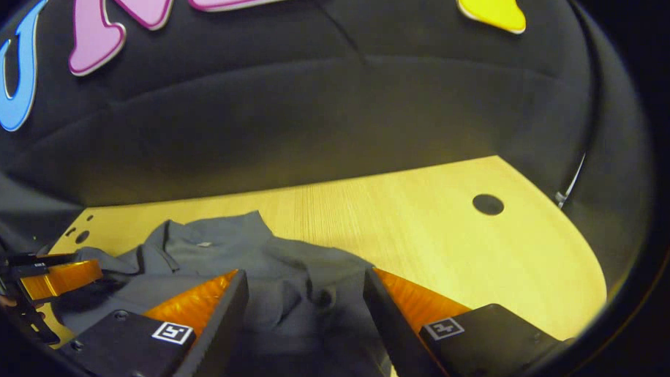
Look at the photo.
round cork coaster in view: N
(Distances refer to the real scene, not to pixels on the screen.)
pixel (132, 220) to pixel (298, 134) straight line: 39.9 centimetres
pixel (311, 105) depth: 27.1 centimetres
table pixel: (454, 249)
